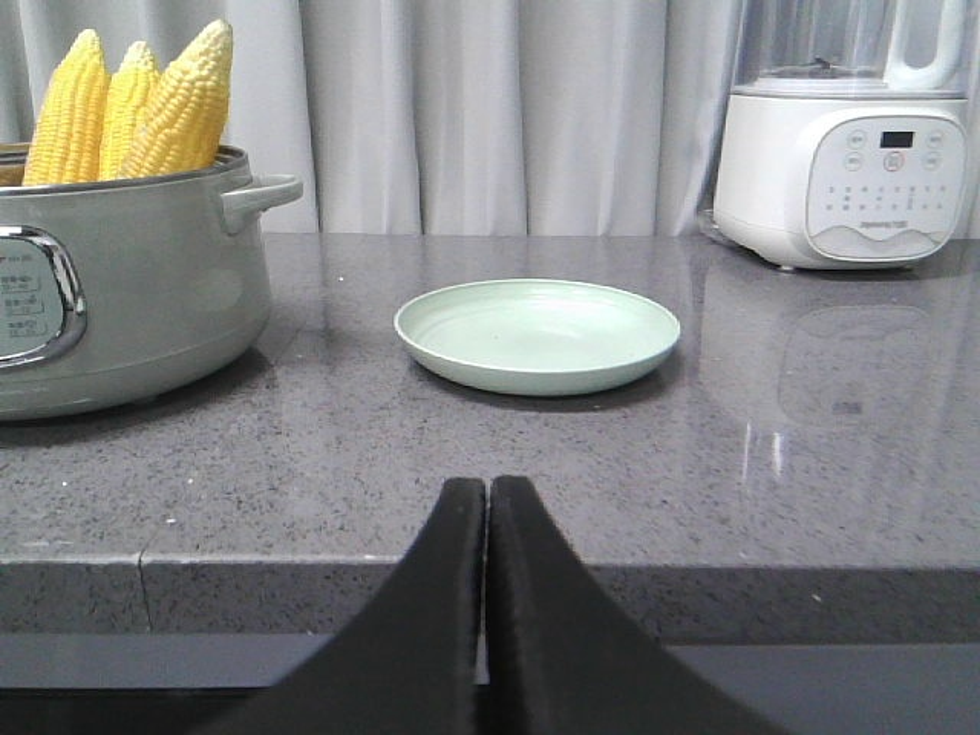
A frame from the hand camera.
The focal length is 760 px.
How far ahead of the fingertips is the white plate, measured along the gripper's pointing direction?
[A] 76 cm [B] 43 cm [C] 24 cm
[B]
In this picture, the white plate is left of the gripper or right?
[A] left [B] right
[B]
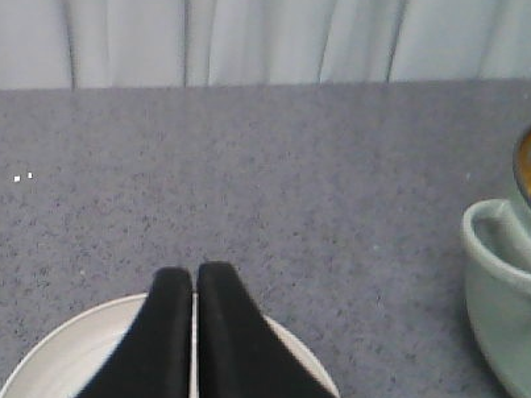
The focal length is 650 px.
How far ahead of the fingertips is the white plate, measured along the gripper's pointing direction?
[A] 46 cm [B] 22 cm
[B]
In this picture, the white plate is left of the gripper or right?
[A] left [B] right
[A]
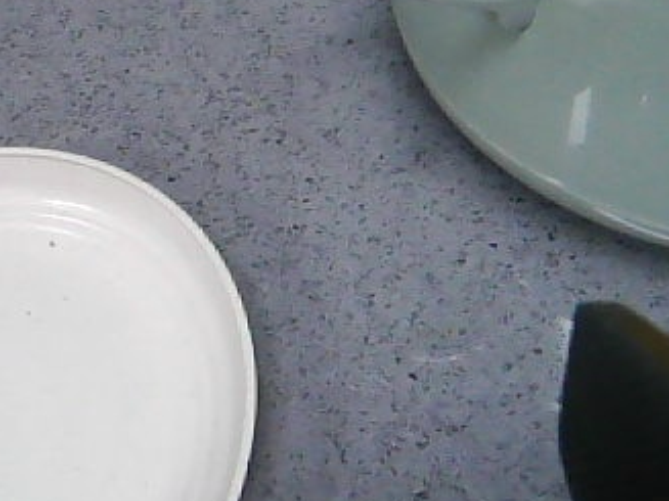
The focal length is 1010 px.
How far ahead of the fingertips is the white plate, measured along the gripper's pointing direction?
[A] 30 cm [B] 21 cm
[B]
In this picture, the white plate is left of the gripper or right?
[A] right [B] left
[B]
